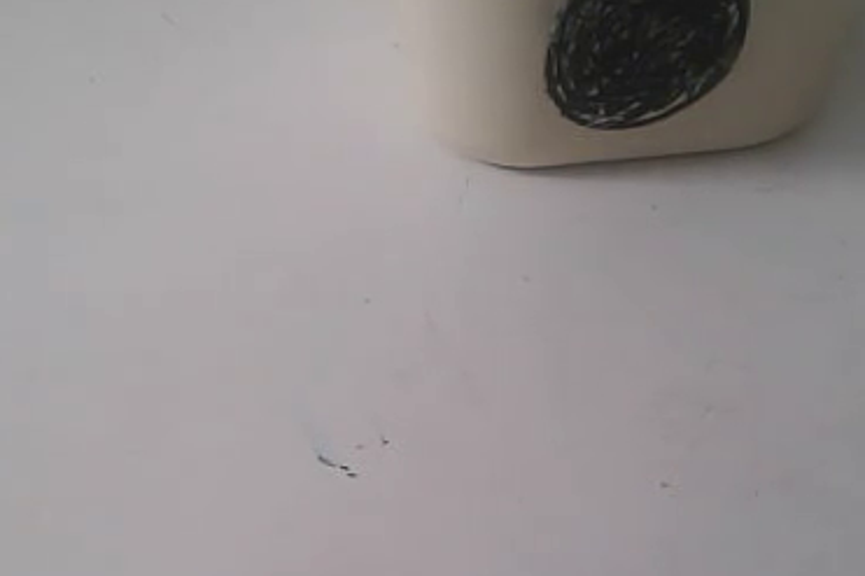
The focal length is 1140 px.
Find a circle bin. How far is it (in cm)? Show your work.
Location: (628, 54)
Edges: (409, 51), (835, 51)
Apparent size = 835 - 409 = 426 px
Physical size ≈ 14.6 cm
Distance from the camera = focal length · physical size / apparent size = 1140 · 14.6 / 426 = 39.1 cm
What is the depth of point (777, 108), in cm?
40.7
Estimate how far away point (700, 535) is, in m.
0.295
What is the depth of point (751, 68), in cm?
39.2
